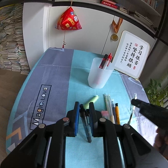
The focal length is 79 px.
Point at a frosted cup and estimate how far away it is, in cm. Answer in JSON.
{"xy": [99, 74], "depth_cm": 24.3}
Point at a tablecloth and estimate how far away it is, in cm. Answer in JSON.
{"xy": [54, 77], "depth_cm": 28.8}
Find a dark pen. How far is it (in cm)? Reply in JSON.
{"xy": [85, 123], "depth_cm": 12.1}
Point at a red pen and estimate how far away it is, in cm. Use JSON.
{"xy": [109, 59], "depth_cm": 26.1}
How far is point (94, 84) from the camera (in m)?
0.279
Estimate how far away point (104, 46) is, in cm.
63.5
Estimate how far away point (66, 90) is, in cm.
26.5
